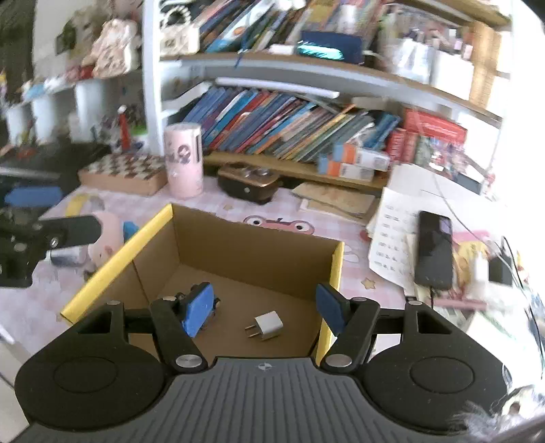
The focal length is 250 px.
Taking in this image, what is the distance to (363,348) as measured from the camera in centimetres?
6.0

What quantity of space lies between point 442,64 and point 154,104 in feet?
2.379

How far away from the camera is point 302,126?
0.636m

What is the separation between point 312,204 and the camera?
57.9 cm

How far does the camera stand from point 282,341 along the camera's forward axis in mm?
308

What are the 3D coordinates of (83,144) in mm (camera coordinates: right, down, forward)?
(-664, -305, 742)

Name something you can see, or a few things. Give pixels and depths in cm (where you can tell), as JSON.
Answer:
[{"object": "car", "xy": [213, 303]}, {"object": "pink plush", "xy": [105, 234]}, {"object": "white charger plug", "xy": [267, 325], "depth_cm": 29.9}]

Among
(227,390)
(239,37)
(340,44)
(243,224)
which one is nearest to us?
(227,390)

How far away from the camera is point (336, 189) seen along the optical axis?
63.1 centimetres

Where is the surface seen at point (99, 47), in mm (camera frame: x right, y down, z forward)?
(-477, -526, 491)

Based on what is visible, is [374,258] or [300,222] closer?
[374,258]

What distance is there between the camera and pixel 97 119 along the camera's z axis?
81.3 cm

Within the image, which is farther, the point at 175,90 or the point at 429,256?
the point at 175,90

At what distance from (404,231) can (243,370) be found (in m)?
0.472

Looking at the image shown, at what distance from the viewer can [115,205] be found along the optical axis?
542mm

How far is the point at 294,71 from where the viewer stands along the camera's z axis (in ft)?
2.042

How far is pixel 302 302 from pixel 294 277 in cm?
4.8

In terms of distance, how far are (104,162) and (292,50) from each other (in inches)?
23.82
